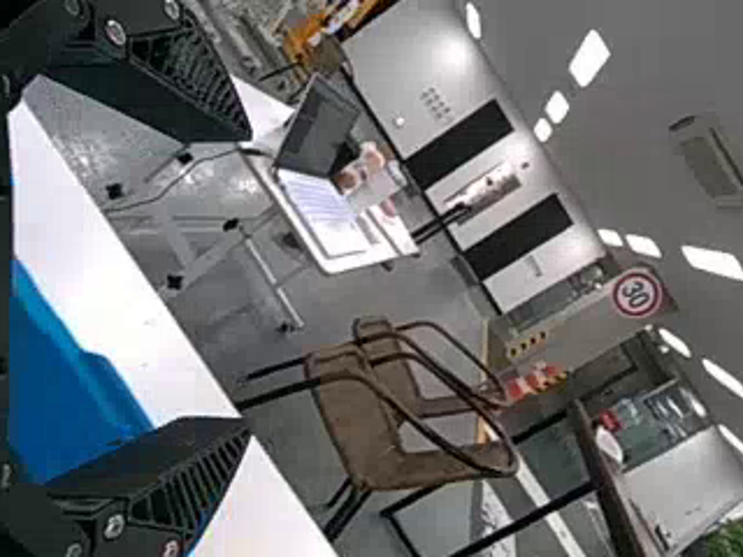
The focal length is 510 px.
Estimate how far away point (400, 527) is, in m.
2.194
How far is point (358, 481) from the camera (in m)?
1.310
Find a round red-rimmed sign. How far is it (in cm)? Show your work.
Position in the image: (637, 293)
Edge pixels: (614, 293), (662, 293)
Span in the image = 662 - 614 = 48 px
Physical span ~ 45.1 cm
Depth = focal length * physical span / span in the image = 510 * 45.1 / 48 = 479.2 cm
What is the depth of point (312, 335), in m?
2.548
